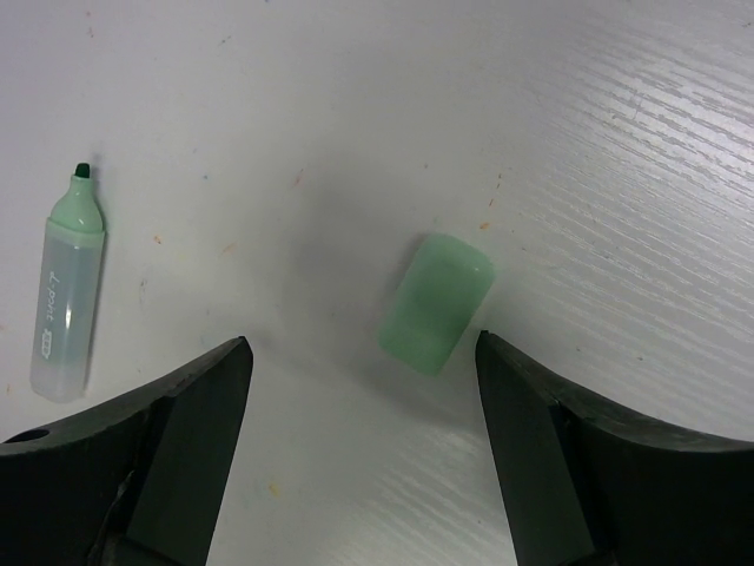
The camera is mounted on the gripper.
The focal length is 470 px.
What would a ruler say the small green eraser at [445, 283] is, lengthwise? Tell me briefly.
Around 4.5 centimeters, longest side.
will need to grip the small green eraser at [445, 283], how wide is it
Answer in a sentence.
It measures about 2.5 centimeters.
The small green eraser at [445, 283] is how far from the camera? Tell me briefly.
Approximately 15.1 centimeters.
